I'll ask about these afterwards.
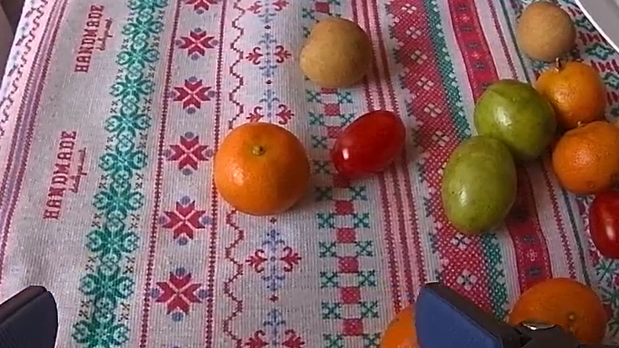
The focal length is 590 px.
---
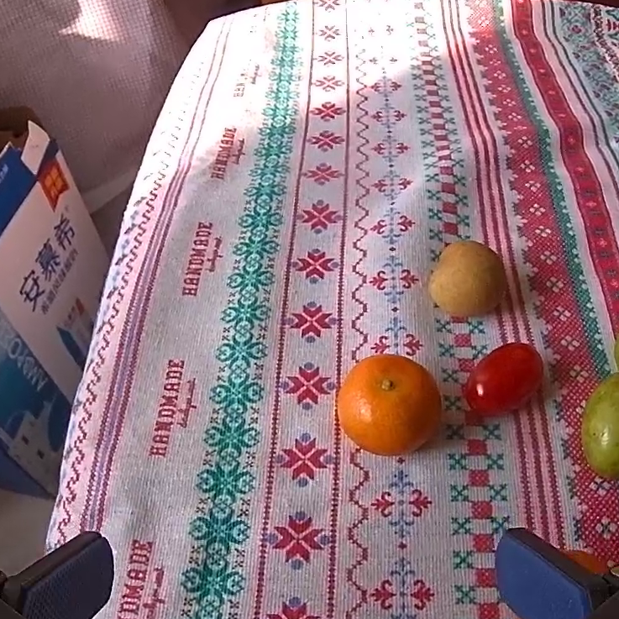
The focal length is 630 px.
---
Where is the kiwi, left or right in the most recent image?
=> right
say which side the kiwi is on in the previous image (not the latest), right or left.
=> right
